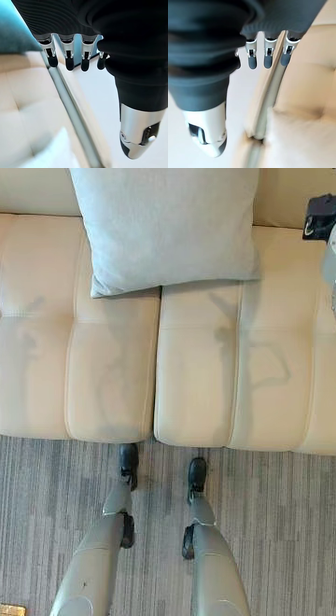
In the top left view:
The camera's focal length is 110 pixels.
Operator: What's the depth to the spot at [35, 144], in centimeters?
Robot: Maybe 39.8 cm.
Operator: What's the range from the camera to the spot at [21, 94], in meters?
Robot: Around 0.476 m.
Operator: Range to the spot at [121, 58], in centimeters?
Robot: It's roughly 5.6 cm from the lens.
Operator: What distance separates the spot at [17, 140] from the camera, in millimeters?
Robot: It's 384 mm away.
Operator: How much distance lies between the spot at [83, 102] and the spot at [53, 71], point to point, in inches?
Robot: Around 10.2 in, point to point.
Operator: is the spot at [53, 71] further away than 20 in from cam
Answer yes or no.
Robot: Yes.
